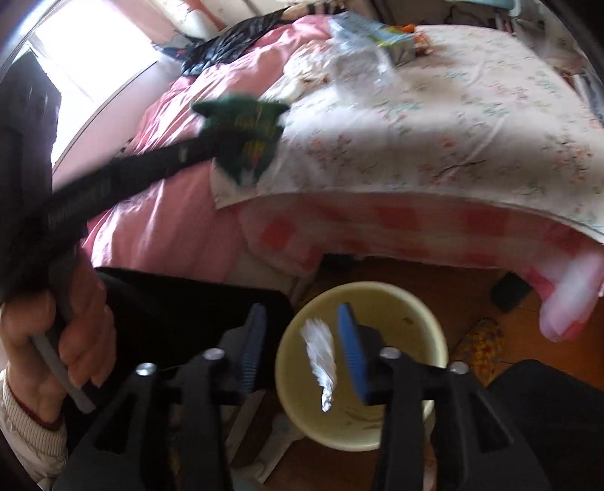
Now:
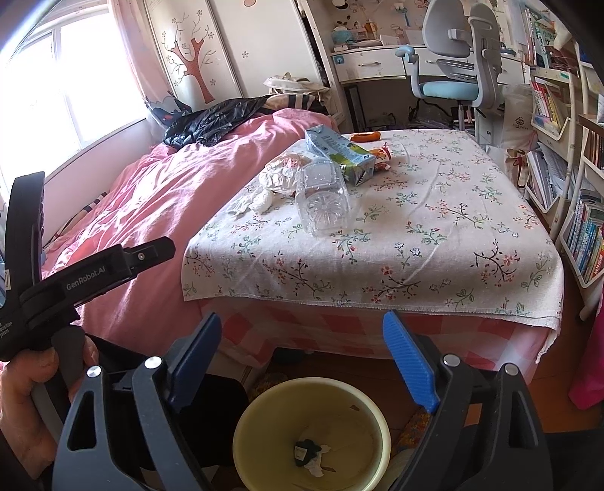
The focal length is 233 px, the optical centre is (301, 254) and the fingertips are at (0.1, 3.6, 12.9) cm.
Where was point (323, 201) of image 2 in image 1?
[361, 75]
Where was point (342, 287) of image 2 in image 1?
[395, 166]
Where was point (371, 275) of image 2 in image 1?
[428, 148]
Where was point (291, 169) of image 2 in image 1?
[320, 53]
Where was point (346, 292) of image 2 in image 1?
[399, 172]
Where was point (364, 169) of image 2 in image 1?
[404, 48]
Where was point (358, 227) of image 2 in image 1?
[406, 98]
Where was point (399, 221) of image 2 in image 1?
[452, 94]
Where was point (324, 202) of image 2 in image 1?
[362, 76]
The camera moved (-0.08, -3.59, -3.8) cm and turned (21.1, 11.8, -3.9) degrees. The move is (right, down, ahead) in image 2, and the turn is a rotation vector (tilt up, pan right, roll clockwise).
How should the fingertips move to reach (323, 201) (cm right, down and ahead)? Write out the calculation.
Match in image 1: (361, 75)
Lens distortion: too large to triangulate
Estimated depth ≈ 25.3 cm
Right of the camera = (x - centre x) × depth / focal length = (323 - 301) × 25.3 / 233 = 2.4 cm
Down from the camera = (y - centre y) × depth / focal length = (201 - 254) × 25.3 / 233 = -5.8 cm
From the fingertips = (right, down, depth) - fingertips = (2.4, -5.8, 25.3) - (0.1, 3.6, 12.9) = (2.3, -9.4, 12.4) cm
Between the fingers? no
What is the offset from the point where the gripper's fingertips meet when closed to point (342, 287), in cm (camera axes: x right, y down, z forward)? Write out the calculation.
Match in image 1: (395, 166)
Lens distortion: too large to triangulate
Estimated depth ≈ 24.8 cm
Right of the camera ≈ 4.5 cm
Down from the camera ≈ 3.6 cm
From the fingertips = (right, down, depth) - fingertips = (4.5, 3.6, 24.8) - (0.1, 3.6, 12.9) = (4.4, 0.0, 11.9) cm
Between the fingers? no
